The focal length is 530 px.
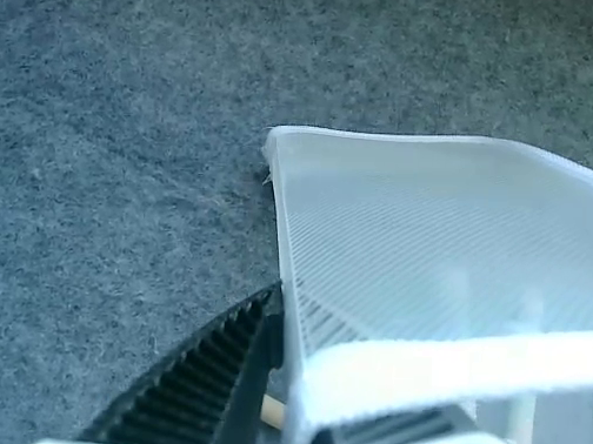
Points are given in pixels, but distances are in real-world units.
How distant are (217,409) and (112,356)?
17.2 cm

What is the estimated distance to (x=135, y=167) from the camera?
27.5 cm

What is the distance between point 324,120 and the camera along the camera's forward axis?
29.5 cm

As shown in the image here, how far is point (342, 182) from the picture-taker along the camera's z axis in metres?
0.260

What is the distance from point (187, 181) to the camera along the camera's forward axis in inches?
10.87

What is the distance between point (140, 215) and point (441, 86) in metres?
0.185

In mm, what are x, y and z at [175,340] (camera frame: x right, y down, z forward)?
(-57, 56, 253)

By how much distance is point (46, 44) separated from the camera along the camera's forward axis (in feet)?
0.945

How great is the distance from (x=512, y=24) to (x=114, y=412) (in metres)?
0.331

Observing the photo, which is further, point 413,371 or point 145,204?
point 145,204

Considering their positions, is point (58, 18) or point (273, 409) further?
point (58, 18)

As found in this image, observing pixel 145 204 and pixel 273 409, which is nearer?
pixel 273 409

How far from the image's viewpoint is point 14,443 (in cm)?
23.2

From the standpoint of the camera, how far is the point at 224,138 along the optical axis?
28.5 cm

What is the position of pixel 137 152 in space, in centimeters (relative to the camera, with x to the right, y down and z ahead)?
(-8.3, -3.6, 27.7)

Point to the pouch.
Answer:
(453, 246)

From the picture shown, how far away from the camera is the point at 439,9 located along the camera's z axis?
12.85 inches
